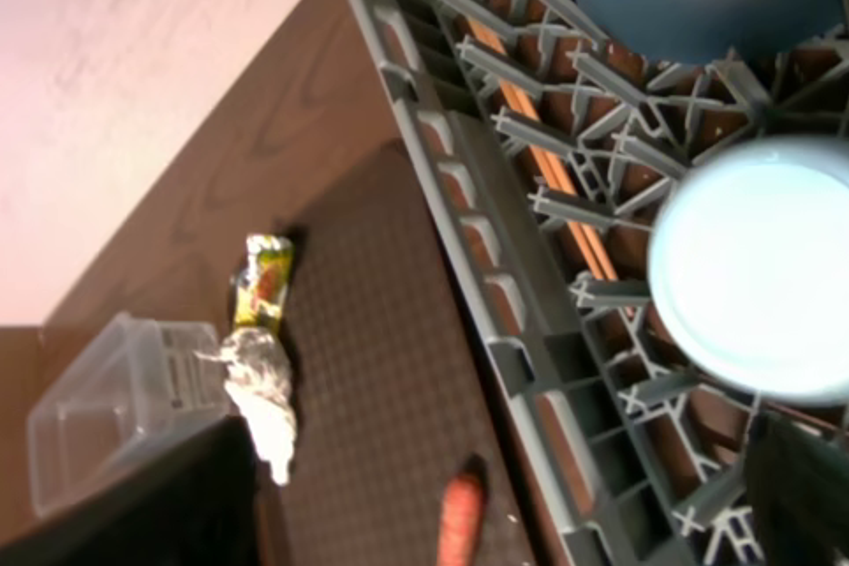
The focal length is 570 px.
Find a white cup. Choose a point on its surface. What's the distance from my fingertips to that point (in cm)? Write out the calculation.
Where the fingertips would meet: at (486, 465), depth ≈ 9.5 cm
White cup: at (807, 256), depth ≈ 21.3 cm
Ahead = object depth − fingertip depth = 21.3 − 9.5 = 11.8 cm
Right of the fingertips ≈ 12.0 cm
Down from the fingertips ≈ -3.4 cm
Total distance = √(ahead² + right² + down²) = √(11.8² + 12.0² + (-3.4)²) = 17.2 cm
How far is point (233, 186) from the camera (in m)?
0.640
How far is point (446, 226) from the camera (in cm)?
31.6
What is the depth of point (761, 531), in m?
0.082
